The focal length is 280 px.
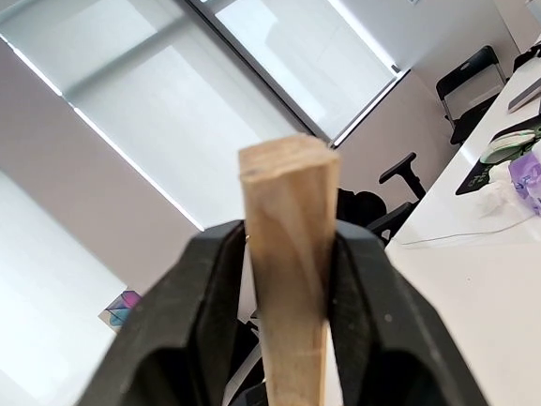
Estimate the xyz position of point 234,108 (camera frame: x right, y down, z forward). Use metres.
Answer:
(-0.255, -0.677, 2.089)

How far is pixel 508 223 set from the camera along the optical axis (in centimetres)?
51.3

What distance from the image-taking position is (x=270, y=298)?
0.289ft

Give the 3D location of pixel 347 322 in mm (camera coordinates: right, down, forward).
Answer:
(19, 30, 69)

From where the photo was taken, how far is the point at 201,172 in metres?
1.940

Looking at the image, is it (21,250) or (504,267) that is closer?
(504,267)

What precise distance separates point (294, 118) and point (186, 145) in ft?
2.741

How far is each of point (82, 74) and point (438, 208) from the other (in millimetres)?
2137

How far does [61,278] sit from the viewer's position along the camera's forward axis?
1.630 m

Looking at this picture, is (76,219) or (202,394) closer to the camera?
(202,394)

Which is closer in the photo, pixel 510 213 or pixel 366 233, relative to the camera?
pixel 366 233

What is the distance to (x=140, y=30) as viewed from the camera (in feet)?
6.601

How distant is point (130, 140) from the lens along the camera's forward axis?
1866mm

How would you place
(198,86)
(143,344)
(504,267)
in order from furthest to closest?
(198,86) > (504,267) > (143,344)

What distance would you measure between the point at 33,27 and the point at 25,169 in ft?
3.020

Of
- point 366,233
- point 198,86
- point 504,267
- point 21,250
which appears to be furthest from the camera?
point 198,86

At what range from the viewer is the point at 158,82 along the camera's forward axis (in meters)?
1.983

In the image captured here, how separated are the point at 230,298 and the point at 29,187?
206.1 centimetres

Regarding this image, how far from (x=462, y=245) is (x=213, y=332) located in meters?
0.637

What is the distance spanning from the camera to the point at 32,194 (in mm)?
1631

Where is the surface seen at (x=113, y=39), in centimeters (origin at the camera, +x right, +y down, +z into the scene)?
(-103.1, -107.1, 195.4)

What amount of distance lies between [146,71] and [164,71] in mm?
113

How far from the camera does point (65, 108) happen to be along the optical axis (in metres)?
1.760
